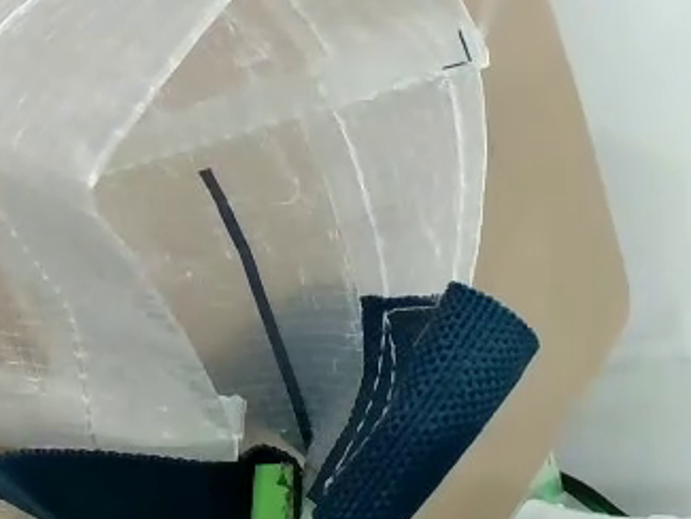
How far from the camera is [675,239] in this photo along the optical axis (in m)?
1.20

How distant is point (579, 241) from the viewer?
27.37 inches

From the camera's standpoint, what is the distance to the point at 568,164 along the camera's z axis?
2.313ft

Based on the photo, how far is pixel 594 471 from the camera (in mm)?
1408

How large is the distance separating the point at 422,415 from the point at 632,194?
3.914 feet

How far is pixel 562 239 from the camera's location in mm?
668

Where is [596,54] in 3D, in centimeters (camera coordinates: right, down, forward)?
(40.7, -34.2, 118.6)

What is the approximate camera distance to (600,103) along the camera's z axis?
120.8 cm

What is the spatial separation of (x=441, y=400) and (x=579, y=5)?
3.879 ft

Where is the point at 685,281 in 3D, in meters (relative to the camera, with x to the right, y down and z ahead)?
(0.573, 0.029, 1.209)

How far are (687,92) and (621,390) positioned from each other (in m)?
0.55

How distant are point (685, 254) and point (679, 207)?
0.08 meters

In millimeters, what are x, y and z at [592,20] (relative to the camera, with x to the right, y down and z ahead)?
(396, -395, 1168)

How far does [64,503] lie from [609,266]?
2.226 feet

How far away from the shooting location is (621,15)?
113.5 centimetres

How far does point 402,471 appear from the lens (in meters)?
0.13

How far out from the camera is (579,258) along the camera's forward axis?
0.69 meters

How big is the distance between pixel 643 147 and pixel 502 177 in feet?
2.30
